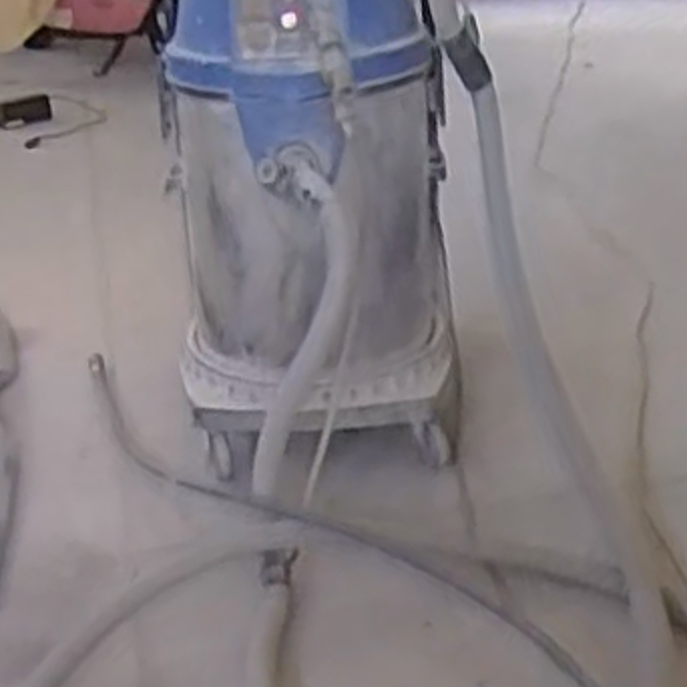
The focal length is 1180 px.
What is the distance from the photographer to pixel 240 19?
141.8 cm

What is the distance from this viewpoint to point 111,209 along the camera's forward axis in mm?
2359

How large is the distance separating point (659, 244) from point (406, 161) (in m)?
0.93

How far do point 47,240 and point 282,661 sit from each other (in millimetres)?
1246

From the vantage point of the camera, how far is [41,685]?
1.25 m

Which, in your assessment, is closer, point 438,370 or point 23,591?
point 23,591

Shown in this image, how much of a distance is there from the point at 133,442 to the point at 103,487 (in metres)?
0.08

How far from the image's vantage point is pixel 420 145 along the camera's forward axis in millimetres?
1558

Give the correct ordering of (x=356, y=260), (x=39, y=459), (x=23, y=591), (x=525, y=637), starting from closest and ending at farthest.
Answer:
(x=525, y=637)
(x=23, y=591)
(x=356, y=260)
(x=39, y=459)

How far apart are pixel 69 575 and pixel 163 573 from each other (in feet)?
0.48

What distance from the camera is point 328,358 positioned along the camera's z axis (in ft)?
5.24

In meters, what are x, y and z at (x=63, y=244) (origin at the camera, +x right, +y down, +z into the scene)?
(-0.559, -0.199, 2.330)

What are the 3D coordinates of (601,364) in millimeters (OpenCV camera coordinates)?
(462, 34, 2147)

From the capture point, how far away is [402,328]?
1697mm

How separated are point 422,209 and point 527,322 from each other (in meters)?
0.31

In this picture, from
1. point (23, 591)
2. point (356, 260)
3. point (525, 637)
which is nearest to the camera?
point (525, 637)

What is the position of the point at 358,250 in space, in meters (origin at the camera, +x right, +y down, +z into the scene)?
(0.020, -0.124, 1.551)

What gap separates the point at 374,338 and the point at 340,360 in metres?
0.07

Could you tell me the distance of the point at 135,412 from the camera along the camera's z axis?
1.84m

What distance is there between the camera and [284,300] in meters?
1.70

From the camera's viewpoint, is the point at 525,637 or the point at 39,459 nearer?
the point at 525,637

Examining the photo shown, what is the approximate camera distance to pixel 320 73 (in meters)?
1.37

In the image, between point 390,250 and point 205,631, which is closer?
point 205,631
